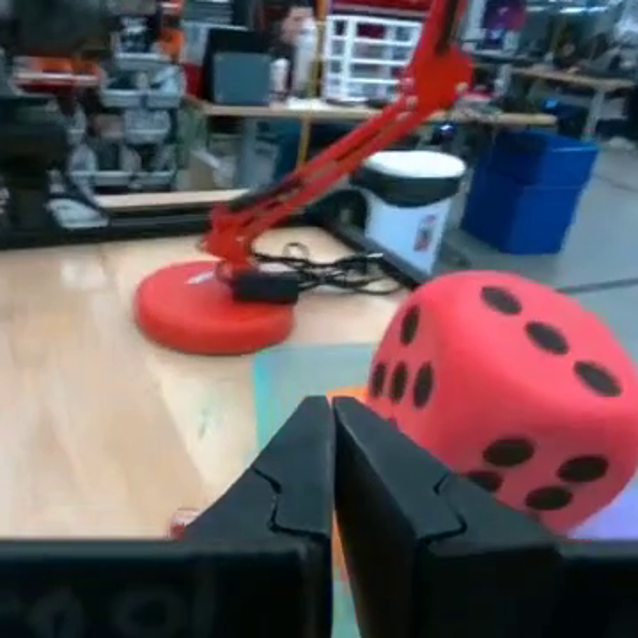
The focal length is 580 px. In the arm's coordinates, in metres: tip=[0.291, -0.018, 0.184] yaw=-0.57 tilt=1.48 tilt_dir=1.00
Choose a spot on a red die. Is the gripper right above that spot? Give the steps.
Red die: pixel (504, 378)
Where the gripper would land: below the picture
Error right in the picture ≈ 0.067 m
Error up in the picture ≈ 0.076 m
Picture right, in the arm's axes = (cos(yaw), sin(yaw)) = (cos(-0.57), sin(-0.57)) = (0.842, -0.540)
Picture up, in the arm's axes = (-sin(yaw), cos(yaw)) = (0.540, 0.842)
Move = error right * picture right + error up * picture up = 0.067 * (0.842, -0.540) + 0.076 * (0.540, 0.842) = (0.097, 0.028) m
Target = tip + move = (0.291, -0.018) + (0.097, 0.028) = (0.388, 0.010) m
Length of the move = sqrt(0.097^2 + 0.028^2) = 0.101 m
Lined up (within 0.02 m)? 0.101 >= 0.02, so no
